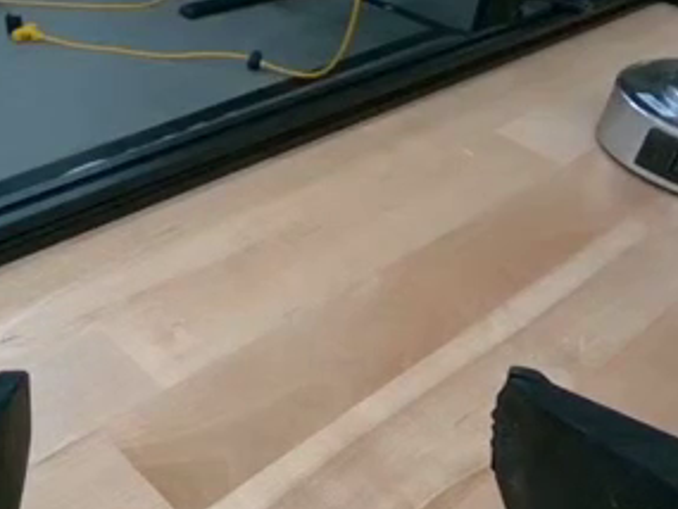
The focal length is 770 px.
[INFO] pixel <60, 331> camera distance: 0.29 metres
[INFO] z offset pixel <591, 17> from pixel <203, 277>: 0.33 metres
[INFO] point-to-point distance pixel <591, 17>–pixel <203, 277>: 0.46 metres
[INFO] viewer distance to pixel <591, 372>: 0.33 metres
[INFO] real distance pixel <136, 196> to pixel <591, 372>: 0.21 metres
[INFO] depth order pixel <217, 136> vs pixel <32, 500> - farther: pixel <217, 136>
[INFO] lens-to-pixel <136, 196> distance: 0.37 metres
